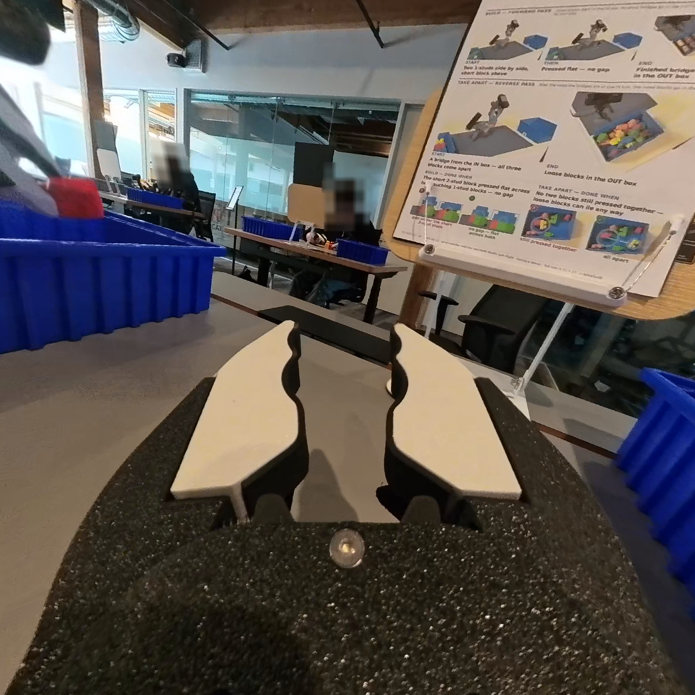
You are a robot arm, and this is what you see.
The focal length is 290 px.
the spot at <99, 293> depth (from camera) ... 1.0 feet
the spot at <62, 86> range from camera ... 13.5 feet
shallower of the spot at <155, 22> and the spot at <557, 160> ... the spot at <557, 160>
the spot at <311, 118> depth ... 13.2 feet
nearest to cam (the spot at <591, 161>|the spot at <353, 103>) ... the spot at <591, 161>
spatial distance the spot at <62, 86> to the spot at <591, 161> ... 22.0 feet
